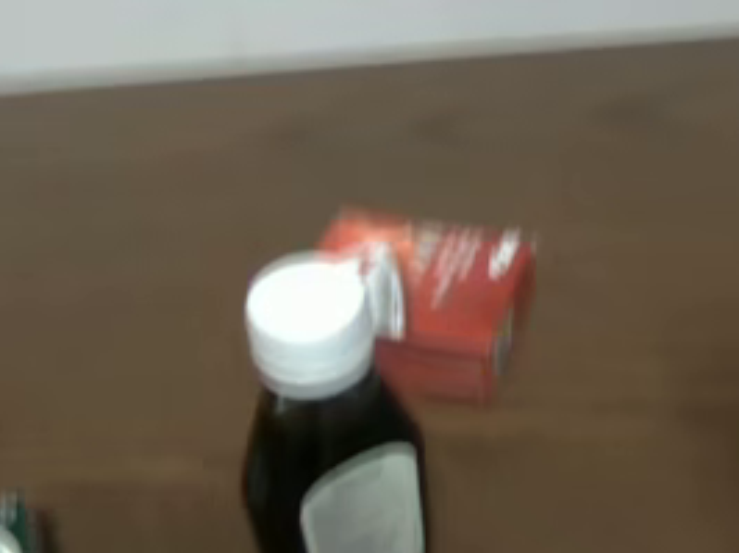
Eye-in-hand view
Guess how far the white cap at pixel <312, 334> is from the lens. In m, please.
I'd say 0.209 m.

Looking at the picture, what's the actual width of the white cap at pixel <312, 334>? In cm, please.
Maybe 2.9 cm.

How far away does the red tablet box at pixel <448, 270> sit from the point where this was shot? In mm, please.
Its depth is about 349 mm.

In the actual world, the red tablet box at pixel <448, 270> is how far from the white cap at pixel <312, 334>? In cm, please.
Approximately 14.4 cm.

